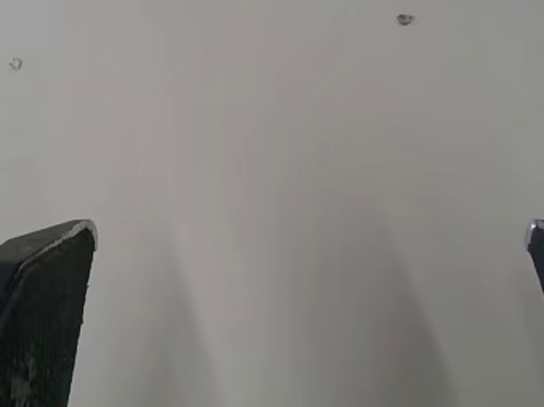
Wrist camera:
how far away is pixel (288, 351) from the camera in this shot
The camera is 13.5 cm from pixel (288, 351).
Between pixel (76, 319) and pixel (342, 180), what's the distance?
~7.6 cm
Depth reading at pixel (336, 125)?
Approximately 15.6 cm.
If I'm looking through this camera, how far away is pixel (345, 250)?
Close to 14.2 cm.
Compare the depth of pixel (217, 393) and pixel (76, 319). Which is farther?
That would be pixel (217, 393).
How far into the scene is pixel (342, 180), counting from the camera?
15.0 cm or so.
